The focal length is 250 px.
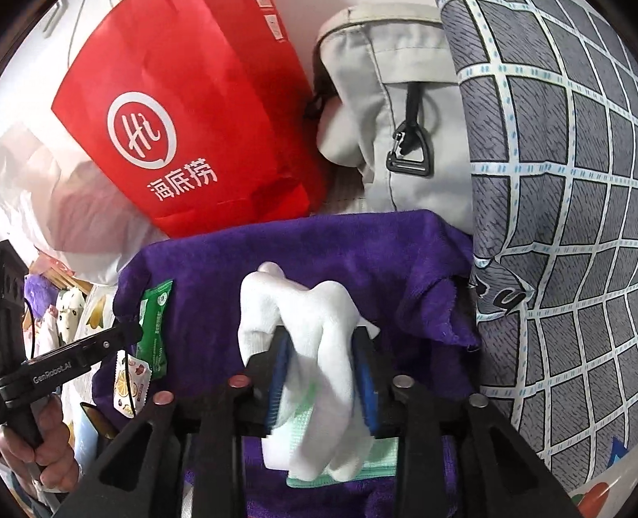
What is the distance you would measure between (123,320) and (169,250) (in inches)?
4.04

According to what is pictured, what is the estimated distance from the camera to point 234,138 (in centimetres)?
16.6

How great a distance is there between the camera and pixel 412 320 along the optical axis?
136 millimetres

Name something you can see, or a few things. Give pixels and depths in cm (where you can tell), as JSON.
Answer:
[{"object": "white glove", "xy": [308, 302], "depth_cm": 11.5}, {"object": "checked cushion", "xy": [562, 236]}, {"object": "grey bag", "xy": [398, 112], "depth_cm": 14.1}, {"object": "mint-green cloth", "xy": [382, 457], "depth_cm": 8.7}]

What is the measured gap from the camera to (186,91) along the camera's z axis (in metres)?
0.131

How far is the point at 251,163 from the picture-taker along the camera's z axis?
0.605 ft

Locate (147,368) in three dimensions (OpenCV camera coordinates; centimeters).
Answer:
(-16.5, 10.3, 18.5)

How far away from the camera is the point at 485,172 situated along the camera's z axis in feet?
0.276

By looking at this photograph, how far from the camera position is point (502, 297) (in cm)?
10.1

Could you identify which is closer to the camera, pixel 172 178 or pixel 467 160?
pixel 467 160

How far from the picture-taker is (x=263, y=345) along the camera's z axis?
0.122 m

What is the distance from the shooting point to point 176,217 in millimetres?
259

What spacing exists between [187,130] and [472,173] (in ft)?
0.632

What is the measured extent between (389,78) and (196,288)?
251mm

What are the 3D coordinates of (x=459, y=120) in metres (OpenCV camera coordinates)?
(0.084, -0.085, 0.119)

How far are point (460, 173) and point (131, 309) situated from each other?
347 mm

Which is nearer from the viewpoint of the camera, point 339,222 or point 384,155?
point 384,155
